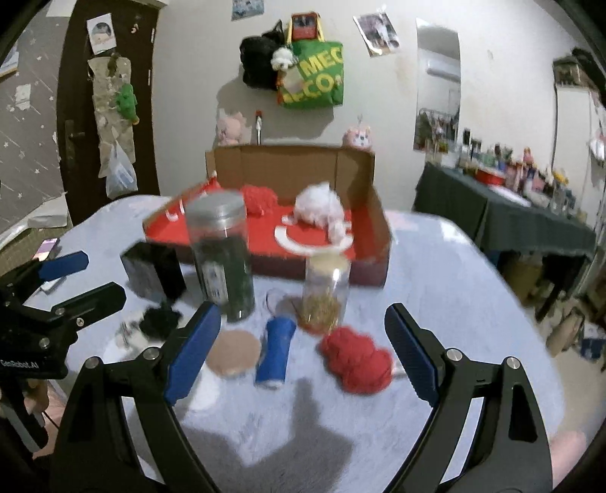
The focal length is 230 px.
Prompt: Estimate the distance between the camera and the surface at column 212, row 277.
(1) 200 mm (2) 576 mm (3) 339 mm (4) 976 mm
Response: 1

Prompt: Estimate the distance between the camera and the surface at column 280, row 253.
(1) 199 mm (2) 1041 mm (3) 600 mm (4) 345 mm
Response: 4

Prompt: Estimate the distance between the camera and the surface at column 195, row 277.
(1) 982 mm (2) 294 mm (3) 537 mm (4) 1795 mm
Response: 2

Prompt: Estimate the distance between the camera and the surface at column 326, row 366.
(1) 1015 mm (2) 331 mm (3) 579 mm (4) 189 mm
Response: 4

